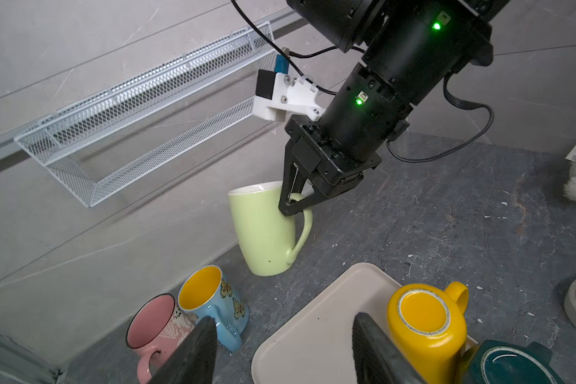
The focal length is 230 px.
Query: Out of the green mug seen at column 269, row 245 and the beige tray seen at column 303, row 374, which is farther from where the gripper's fingertips are? Answer in JSON.
Result: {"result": "beige tray"}
Query: For reaching the green mug seen at column 269, row 245, does the pink mug seen at column 163, row 333 go up or down in the picture? Answer in JSON.
Result: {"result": "up"}
Query: Gripper stays still; the pink mug seen at column 163, row 333 moves. Left or right in the image to align? Answer in JSON.
Result: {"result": "right"}
